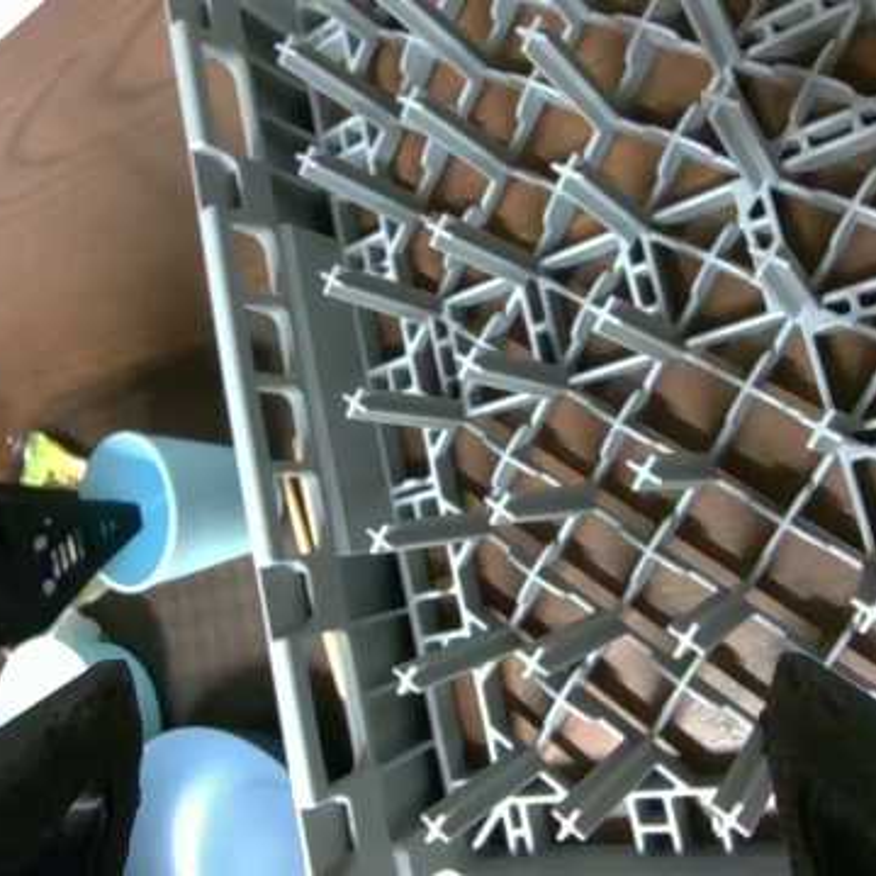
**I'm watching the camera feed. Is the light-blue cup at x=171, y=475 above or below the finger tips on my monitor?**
above

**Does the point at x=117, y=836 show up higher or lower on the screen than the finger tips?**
lower

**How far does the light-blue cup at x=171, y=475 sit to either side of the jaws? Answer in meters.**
left: 0.137 m

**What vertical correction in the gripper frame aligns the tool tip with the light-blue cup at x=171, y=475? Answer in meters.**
down: 0.100 m

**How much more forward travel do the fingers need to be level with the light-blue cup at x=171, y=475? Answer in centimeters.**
about 25.5 cm

